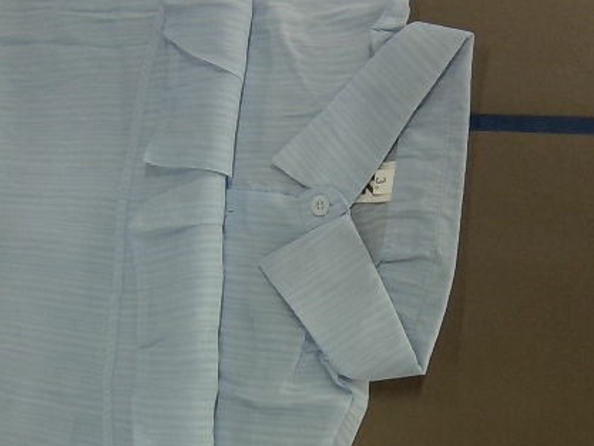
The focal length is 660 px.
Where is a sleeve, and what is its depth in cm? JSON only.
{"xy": [373, 314], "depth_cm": 37.4}
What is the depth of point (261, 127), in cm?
42.4
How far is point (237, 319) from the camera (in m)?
0.410
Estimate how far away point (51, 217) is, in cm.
46.9
